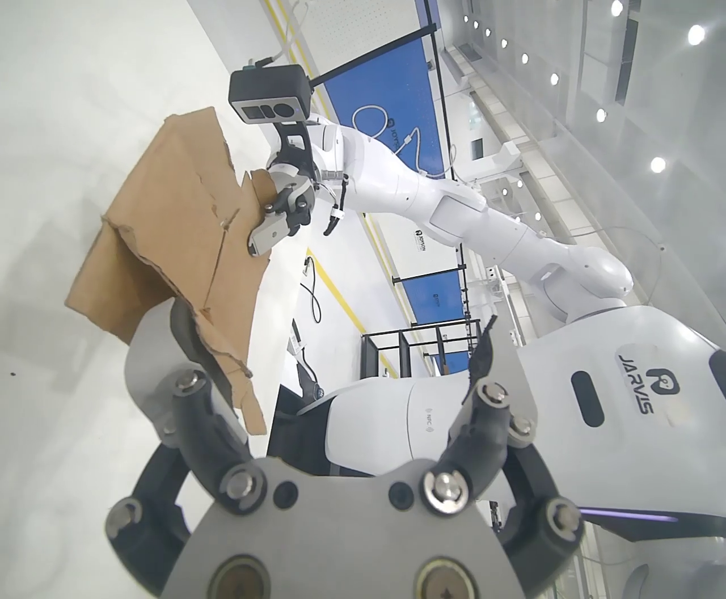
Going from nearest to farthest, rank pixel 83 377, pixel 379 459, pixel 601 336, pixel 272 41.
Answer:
1. pixel 83 377
2. pixel 601 336
3. pixel 379 459
4. pixel 272 41

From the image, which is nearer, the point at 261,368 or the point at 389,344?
the point at 261,368

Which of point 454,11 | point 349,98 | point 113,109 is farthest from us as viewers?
point 454,11

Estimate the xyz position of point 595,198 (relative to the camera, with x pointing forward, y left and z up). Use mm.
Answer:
(4054, -3948, 1686)

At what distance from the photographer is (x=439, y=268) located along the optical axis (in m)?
3.83

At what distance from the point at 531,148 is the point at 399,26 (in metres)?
4.23

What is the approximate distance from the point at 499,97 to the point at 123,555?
23.938 feet

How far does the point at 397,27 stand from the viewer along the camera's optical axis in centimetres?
200.8

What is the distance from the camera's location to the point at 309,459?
59.0 cm

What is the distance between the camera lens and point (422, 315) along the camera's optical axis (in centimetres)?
421.1

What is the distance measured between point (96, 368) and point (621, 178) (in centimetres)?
579.1

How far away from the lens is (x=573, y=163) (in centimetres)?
430.8

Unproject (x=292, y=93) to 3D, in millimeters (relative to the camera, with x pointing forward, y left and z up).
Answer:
(219, 45, 176)

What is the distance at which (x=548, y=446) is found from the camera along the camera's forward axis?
13.16 inches

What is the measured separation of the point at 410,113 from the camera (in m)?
2.49

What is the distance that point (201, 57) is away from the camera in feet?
1.32

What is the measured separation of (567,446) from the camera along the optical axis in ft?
1.04

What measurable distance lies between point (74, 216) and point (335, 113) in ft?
9.93

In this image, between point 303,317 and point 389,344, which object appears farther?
point 389,344

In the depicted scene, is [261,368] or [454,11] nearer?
[261,368]

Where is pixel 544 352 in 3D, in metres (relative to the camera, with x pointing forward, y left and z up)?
(0.395, -0.295, -0.071)

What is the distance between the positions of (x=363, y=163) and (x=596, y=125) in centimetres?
567.0

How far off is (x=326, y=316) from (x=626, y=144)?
486.4 cm
